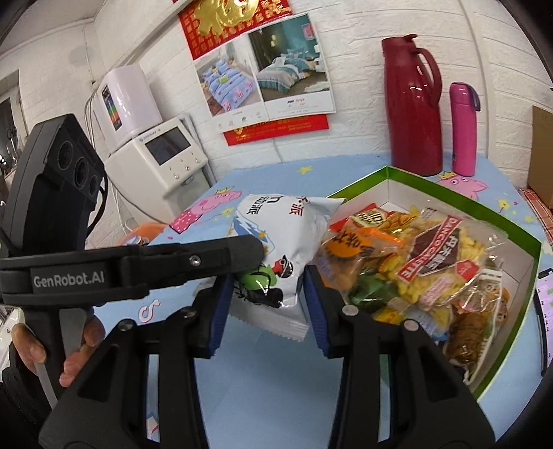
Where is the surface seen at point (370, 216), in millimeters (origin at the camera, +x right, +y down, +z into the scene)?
(136, -1, 257)

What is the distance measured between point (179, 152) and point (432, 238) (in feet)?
2.38

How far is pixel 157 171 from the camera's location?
0.59m

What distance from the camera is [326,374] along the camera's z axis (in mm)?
151

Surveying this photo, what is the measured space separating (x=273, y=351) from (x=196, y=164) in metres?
0.67

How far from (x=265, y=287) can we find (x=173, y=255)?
0.174 feet

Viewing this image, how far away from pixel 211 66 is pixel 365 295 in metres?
0.68

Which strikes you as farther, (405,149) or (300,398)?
(405,149)

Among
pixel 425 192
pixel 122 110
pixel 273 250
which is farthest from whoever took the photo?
pixel 122 110

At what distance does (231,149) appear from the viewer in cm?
70.3

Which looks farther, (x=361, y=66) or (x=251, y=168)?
(x=251, y=168)

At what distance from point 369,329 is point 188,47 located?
31.44 inches

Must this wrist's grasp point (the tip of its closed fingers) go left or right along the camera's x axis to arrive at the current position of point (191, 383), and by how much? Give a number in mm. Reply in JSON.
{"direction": "left", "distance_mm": 23}

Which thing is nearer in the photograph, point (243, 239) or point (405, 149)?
point (243, 239)

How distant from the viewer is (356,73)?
395 millimetres

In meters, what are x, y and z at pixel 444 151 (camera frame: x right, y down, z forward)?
(0.456, -0.168, 0.384)

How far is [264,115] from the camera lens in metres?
0.56

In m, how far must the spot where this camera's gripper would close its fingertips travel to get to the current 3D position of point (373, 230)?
0.11

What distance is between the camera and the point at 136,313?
288mm

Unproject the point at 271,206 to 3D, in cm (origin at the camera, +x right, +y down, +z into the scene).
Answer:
(0.3, -0.7, 13.1)

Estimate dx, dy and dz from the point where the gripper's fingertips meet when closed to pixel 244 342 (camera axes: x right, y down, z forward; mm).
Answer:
(-26, 103, 78)

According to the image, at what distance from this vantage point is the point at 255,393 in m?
0.15

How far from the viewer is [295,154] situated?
2.018 ft

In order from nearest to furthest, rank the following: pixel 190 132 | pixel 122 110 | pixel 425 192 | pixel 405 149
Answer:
1. pixel 425 192
2. pixel 405 149
3. pixel 122 110
4. pixel 190 132

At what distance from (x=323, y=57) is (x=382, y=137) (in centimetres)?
25.2

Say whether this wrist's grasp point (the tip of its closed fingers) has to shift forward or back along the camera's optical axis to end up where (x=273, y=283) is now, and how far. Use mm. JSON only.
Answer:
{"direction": "back", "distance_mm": 21}

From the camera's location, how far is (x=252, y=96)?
1.740ft
